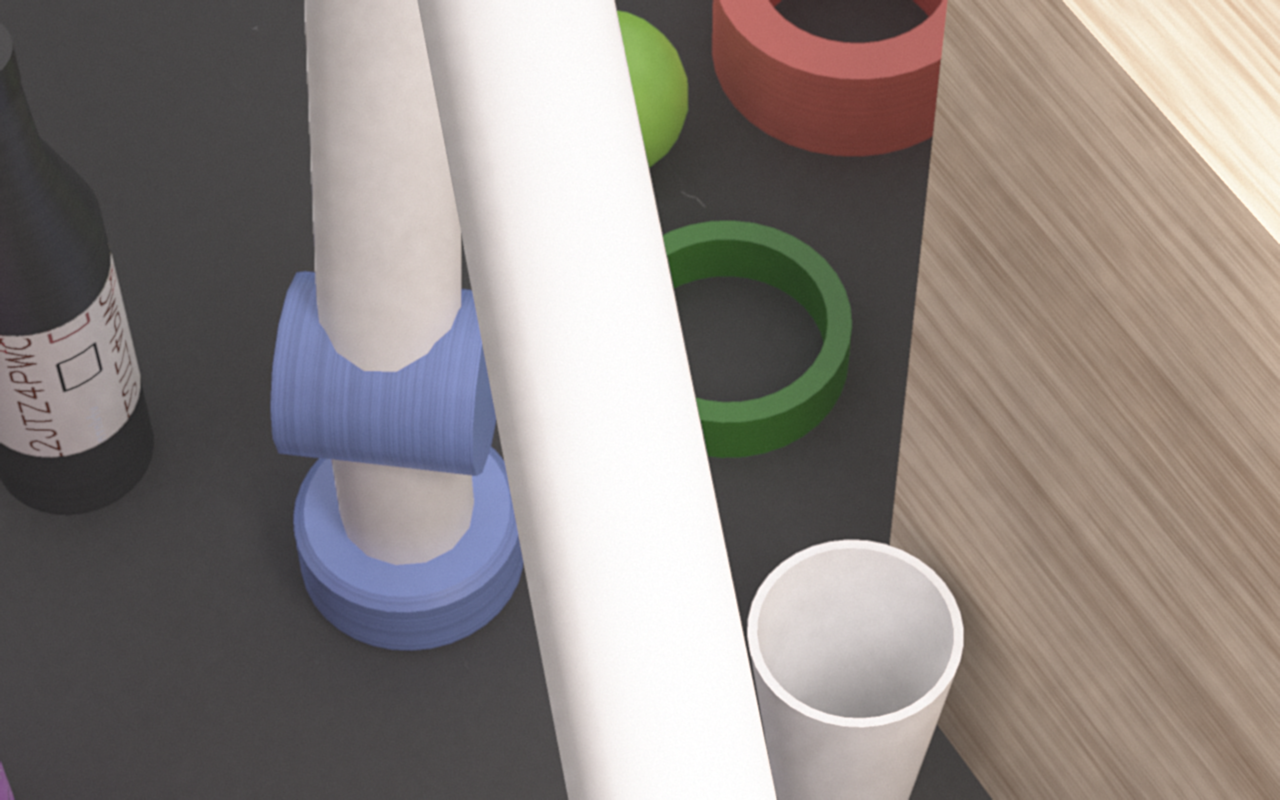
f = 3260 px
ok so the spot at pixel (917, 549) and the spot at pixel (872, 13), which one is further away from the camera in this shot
the spot at pixel (872, 13)
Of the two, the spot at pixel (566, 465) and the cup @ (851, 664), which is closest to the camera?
the spot at pixel (566, 465)
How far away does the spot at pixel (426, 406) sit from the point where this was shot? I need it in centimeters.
107.4 cm
